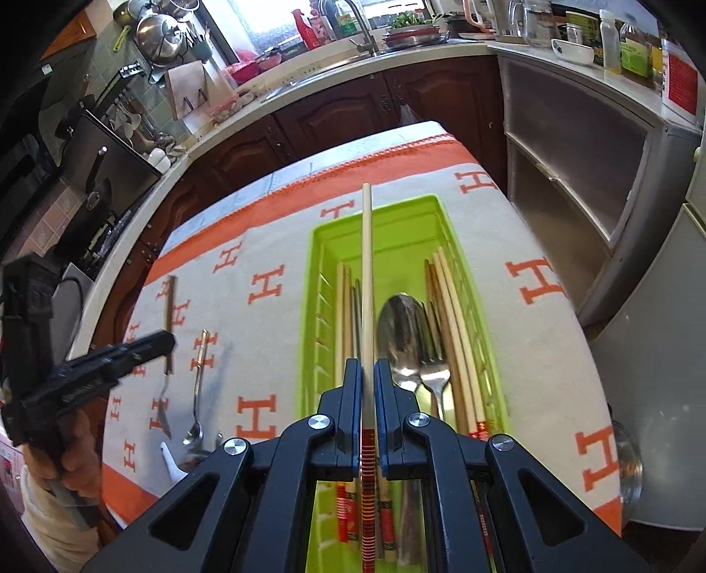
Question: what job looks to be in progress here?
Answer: Sorting utensils

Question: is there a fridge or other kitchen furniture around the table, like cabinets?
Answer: Yes, cabinets are visible

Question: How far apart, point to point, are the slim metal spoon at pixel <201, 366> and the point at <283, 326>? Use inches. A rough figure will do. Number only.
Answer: 5

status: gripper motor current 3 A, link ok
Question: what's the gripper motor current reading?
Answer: 3 A

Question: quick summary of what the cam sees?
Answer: A black gripper holds a chopstick over a green basket of utensils on a patterned tablecloth in a kitchen, with another handheld gripper at the left.

